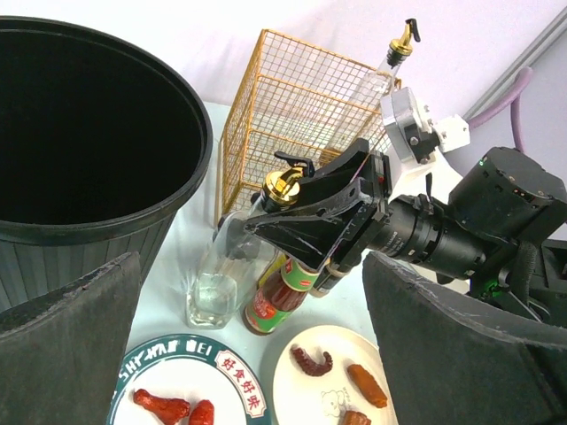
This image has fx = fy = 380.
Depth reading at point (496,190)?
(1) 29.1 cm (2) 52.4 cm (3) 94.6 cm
(1)
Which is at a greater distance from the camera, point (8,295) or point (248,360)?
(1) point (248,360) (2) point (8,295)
(1)
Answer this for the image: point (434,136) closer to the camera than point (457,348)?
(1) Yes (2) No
(2)
